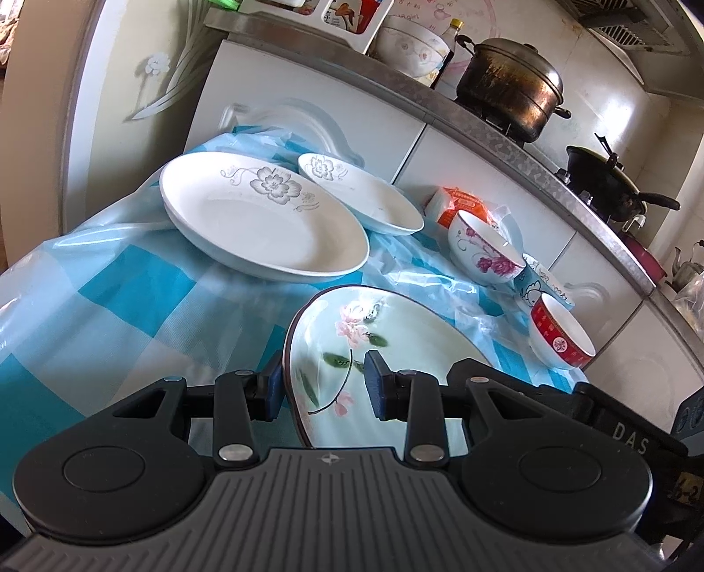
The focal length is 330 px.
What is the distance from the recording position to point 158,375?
0.122 metres

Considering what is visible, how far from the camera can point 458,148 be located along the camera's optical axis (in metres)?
0.468

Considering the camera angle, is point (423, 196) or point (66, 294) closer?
point (66, 294)

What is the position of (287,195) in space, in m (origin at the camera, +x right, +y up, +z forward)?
(-0.049, 0.079, 0.302)

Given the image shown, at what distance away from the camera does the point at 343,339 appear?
0.179m

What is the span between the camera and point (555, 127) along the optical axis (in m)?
0.814

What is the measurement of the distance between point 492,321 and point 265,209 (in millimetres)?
257

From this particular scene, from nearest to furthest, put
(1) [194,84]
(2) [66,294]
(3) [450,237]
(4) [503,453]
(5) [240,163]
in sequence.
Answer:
(4) [503,453] < (2) [66,294] < (5) [240,163] < (3) [450,237] < (1) [194,84]

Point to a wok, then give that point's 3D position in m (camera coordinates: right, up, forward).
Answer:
(607, 185), at (0.672, 0.228, 0.569)

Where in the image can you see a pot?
(511, 84)

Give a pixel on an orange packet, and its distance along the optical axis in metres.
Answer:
[462, 203], 0.456 metres

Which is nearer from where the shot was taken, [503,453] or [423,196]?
[503,453]

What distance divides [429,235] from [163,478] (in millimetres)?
418

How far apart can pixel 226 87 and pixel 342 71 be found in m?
0.191

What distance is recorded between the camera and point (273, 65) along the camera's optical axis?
16.55 inches

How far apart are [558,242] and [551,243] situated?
18mm

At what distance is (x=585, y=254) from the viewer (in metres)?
0.543

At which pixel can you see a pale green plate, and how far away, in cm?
(396, 348), 20.0 cm

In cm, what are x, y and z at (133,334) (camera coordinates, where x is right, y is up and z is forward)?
(-9.6, -2.7, 12.9)

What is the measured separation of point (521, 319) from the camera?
0.363 m

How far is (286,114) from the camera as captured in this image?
46.6 centimetres
